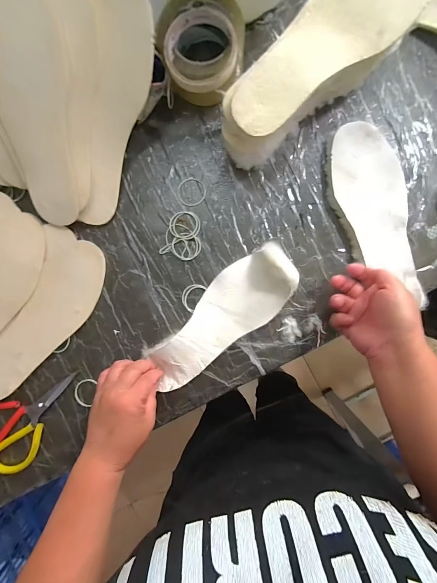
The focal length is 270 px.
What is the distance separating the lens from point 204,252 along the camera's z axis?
0.41 meters

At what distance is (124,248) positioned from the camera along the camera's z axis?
1.363 ft

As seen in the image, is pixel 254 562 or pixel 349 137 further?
pixel 349 137

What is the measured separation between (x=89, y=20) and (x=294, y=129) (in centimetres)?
27.5

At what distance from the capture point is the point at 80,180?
14.89 inches

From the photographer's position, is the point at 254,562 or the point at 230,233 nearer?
the point at 254,562

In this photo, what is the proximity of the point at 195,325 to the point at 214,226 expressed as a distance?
0.15 metres

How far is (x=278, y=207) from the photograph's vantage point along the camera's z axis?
40.0cm

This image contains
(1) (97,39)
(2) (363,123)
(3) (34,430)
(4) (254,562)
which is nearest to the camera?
(4) (254,562)

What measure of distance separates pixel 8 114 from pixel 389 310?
503mm

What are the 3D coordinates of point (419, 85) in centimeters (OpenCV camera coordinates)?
(28.2, -28.9, 38.3)

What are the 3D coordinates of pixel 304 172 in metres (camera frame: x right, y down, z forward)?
(0.125, -0.171, 0.393)

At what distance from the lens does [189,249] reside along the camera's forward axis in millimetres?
407

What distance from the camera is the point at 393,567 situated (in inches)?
6.60

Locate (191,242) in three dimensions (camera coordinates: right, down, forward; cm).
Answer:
(-4.0, -7.3, 40.6)

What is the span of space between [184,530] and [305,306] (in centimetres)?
29.4

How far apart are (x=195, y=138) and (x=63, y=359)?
1.277 feet

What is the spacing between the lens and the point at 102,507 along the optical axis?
0.31 m

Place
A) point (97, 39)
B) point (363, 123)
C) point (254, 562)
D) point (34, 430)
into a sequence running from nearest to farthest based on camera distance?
point (254, 562)
point (97, 39)
point (363, 123)
point (34, 430)

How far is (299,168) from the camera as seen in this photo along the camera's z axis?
0.39 meters

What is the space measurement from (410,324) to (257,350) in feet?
0.64

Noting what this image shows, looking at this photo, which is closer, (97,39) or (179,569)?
(179,569)

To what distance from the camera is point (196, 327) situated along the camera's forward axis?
388mm
